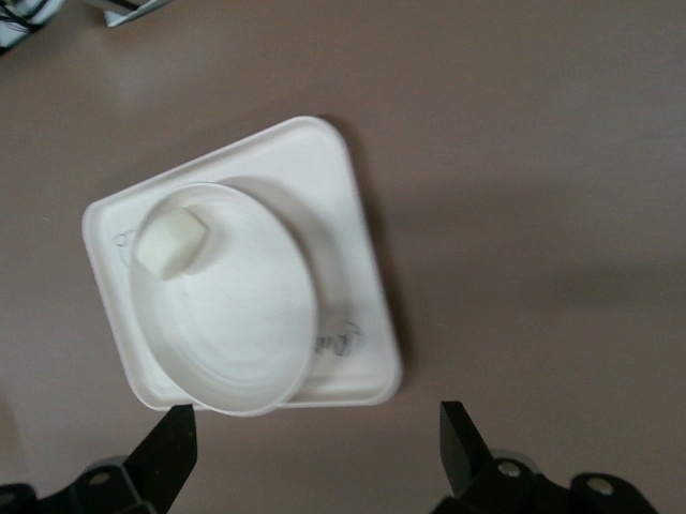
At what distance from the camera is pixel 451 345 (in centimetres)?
29.2

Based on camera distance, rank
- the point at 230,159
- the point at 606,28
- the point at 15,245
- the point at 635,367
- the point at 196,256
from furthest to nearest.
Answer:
the point at 15,245 > the point at 196,256 > the point at 230,159 > the point at 635,367 > the point at 606,28

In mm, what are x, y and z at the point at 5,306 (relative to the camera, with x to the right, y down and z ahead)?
(-454, 64, 549)

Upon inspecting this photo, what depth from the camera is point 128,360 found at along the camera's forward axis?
441 millimetres

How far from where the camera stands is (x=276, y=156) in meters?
0.320

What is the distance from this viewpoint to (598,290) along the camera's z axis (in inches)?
9.71

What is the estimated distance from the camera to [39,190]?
469mm

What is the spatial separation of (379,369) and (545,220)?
0.159m

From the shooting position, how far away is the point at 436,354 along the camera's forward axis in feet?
0.978

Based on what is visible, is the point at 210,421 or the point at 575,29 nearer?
the point at 575,29

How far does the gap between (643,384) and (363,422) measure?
195 millimetres

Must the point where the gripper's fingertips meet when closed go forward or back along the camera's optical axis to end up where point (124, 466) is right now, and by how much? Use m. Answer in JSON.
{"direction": "back", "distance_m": 0.052}

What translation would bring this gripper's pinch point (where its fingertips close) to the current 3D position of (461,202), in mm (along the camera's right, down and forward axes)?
(87, -96, 108)

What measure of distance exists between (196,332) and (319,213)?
181 millimetres

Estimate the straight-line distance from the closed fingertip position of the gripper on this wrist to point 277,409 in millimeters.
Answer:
229

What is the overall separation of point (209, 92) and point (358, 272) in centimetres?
19.5

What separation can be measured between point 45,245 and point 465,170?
1.589 ft

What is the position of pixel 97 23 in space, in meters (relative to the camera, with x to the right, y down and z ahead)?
(-0.232, -0.220, 0.383)

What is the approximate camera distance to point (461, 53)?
0.255 m

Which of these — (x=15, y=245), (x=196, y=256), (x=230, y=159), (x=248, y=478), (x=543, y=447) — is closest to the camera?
(x=543, y=447)

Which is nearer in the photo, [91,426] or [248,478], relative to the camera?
[248,478]

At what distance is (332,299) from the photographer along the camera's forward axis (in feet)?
1.065

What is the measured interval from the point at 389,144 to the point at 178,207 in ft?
0.644

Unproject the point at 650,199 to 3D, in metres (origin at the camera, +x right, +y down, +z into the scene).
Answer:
(0.169, -0.033, 0.227)

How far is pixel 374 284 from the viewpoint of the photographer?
0.307 meters

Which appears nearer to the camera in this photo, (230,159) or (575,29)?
(575,29)

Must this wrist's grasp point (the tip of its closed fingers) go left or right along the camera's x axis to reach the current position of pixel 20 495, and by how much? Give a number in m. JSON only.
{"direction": "left", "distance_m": 0.065}
